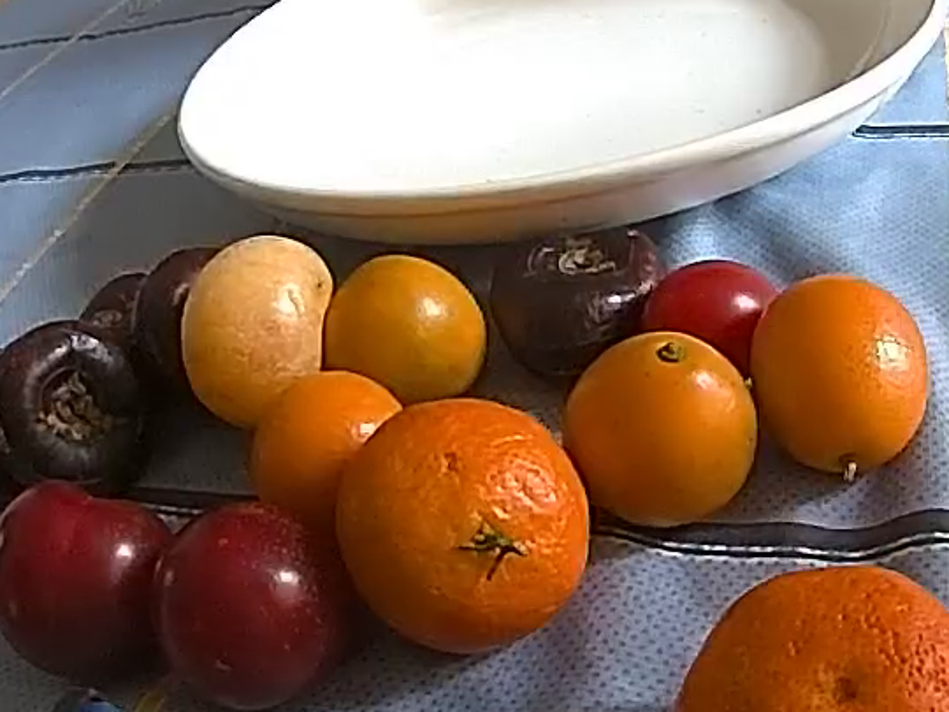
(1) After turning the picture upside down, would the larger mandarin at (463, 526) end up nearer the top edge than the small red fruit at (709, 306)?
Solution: Yes
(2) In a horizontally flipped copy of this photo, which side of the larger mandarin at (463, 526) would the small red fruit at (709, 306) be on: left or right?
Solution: Left
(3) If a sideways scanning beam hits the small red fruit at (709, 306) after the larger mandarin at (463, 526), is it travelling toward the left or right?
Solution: Right
